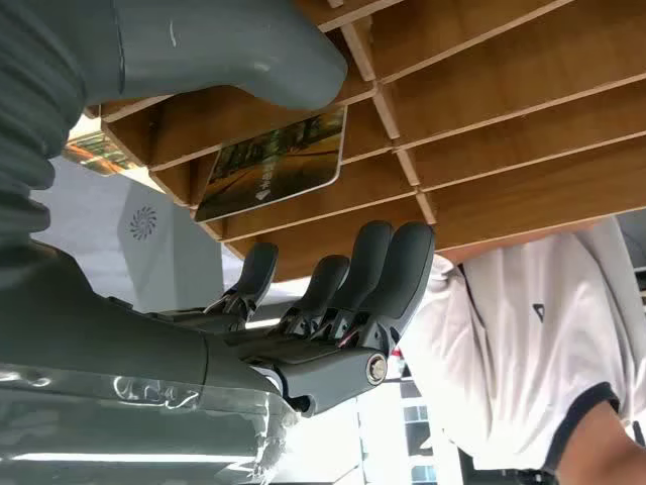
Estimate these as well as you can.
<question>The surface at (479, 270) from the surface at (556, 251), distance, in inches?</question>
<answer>approx 4.0 inches</answer>
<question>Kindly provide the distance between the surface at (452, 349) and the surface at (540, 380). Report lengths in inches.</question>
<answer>About 4.4 inches, straight-line.</answer>
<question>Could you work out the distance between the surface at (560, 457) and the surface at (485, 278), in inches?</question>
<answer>Roughly 9.2 inches in a straight line.</answer>
